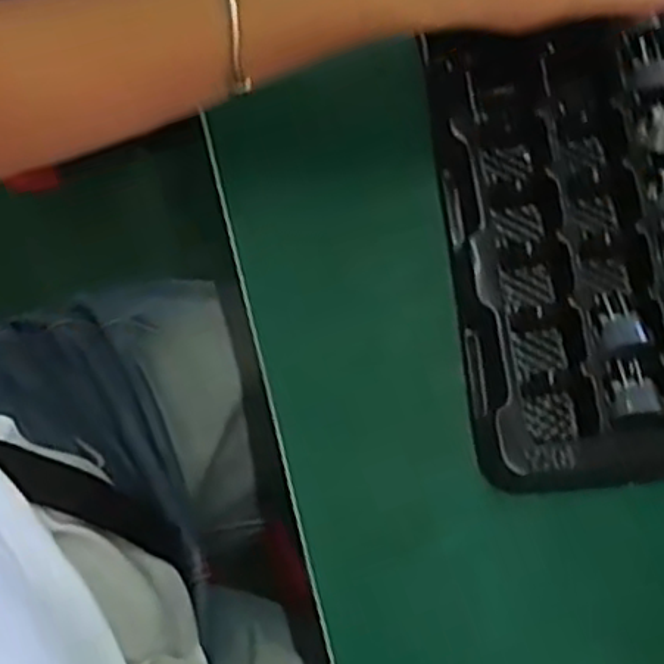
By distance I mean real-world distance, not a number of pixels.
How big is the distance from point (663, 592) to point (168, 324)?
352 millimetres

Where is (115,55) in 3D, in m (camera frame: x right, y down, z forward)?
(-0.090, -0.115, 0.384)

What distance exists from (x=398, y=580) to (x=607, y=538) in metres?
0.105

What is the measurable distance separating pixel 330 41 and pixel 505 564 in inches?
10.20

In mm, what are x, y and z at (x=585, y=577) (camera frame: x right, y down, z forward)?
(124, 121, 418)

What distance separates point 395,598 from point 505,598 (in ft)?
0.179

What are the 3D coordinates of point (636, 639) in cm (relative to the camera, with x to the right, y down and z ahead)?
(14.5, 14.7, 40.2)

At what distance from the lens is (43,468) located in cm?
43.7

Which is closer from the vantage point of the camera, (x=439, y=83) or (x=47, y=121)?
(x=47, y=121)

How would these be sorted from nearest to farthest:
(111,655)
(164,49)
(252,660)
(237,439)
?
(164,49)
(111,655)
(252,660)
(237,439)

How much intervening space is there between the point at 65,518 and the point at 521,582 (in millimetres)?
229

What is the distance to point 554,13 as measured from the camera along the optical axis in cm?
40.4

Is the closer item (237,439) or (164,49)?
(164,49)

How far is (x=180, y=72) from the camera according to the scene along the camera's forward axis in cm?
39.2

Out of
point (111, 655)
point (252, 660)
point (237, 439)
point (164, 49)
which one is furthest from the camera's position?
point (237, 439)

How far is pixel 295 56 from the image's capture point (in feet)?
1.329

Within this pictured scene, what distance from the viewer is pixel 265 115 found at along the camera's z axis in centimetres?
49.3

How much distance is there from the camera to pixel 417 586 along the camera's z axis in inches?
16.88

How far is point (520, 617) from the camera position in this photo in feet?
1.371

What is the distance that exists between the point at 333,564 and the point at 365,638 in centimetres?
3.9

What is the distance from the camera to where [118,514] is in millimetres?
465

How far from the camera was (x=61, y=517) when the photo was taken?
439 mm

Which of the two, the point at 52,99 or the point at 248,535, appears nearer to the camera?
the point at 52,99
